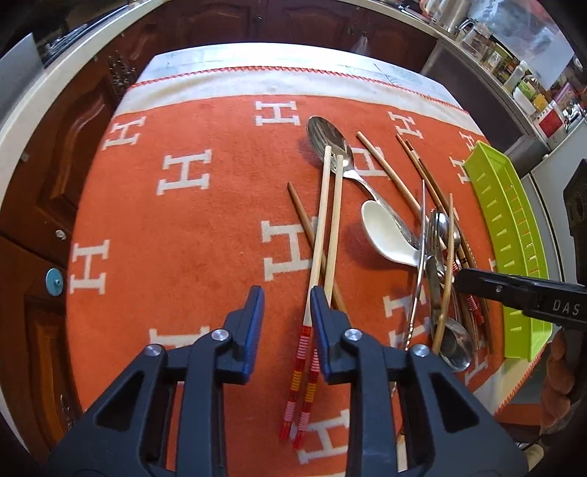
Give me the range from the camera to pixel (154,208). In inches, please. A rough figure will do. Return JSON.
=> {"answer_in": 6}
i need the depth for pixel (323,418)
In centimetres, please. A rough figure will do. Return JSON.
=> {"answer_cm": 12}
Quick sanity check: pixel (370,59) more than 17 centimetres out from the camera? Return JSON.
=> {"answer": true}
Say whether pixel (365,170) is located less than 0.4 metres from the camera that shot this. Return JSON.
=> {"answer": true}
